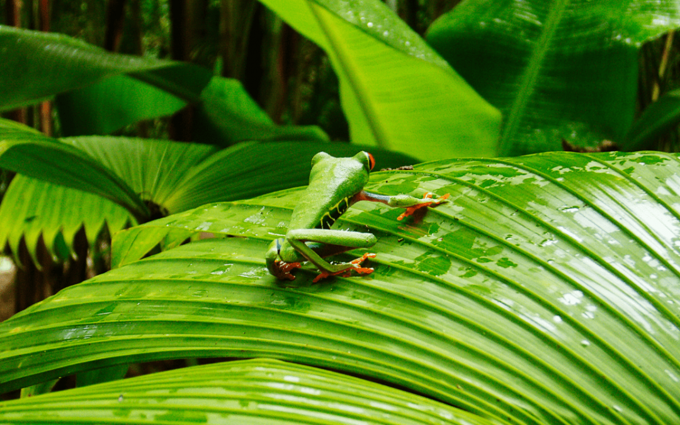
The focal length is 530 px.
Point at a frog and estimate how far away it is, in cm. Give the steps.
Position in the image: (324, 213)
Opposite edges: (271, 273), (374, 163)
Apparent span = sqrt((374 - 271)^2 + (273 - 163)^2) = 151 px
True span ≈ 5.0 cm
Depth = focal length * true span / apparent span = 530 * 5.0 / 151 = 17.5 cm
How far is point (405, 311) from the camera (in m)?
0.145
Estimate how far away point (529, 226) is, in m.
0.159
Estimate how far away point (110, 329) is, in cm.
15.3
